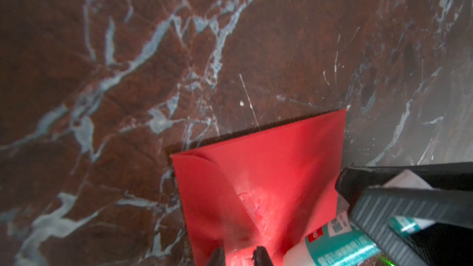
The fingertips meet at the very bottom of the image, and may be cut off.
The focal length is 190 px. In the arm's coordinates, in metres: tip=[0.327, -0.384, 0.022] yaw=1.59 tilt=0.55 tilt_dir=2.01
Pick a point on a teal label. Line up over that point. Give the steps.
Teal label: at (331, 254)
Spot straight below the gripper: (234, 248)
Offset right in the picture ~ 0.045 m
Offset up in the picture ~ -0.002 m
Picture right, in the arm's axes = (cos(yaw), sin(yaw)) = (cos(1.59), sin(1.59)) = (-0.019, 1.000)
Picture up, in the arm's axes = (-sin(yaw), cos(yaw)) = (-1.000, -0.019)
Move = offset right * picture right + offset up * picture up = 0.045 * (-0.019, 1.000) + (-0.002) * (-1.000, -0.019) = (0.001, 0.045) m
Goal = tip + move = (0.327, -0.384) + (0.001, 0.045) = (0.328, -0.339) m
Length of the move = sqrt(0.001**2 + 0.045**2) = 0.045 m
Lined up to begin with (within 0.02 m)? 0.045 >= 0.02, so no
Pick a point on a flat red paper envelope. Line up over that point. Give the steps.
Flat red paper envelope: at (277, 164)
Spot straight below the gripper: (234, 248)
Offset right in the picture ~ 0.027 m
Offset up in the picture ~ 0.040 m
Picture right, in the arm's axes = (cos(yaw), sin(yaw)) = (cos(1.59), sin(1.59)) = (-0.019, 1.000)
Picture up, in the arm's axes = (-sin(yaw), cos(yaw)) = (-1.000, -0.019)
Move = offset right * picture right + offset up * picture up = 0.027 * (-0.019, 1.000) + 0.040 * (-1.000, -0.019) = (-0.041, 0.026) m
Goal = tip + move = (0.327, -0.384) + (-0.041, 0.026) = (0.286, -0.358) m
Length of the move = sqrt((-0.041)**2 + 0.026**2) = 0.049 m
Lined up to begin with (within 0.02 m)? 0.049 >= 0.02, so no
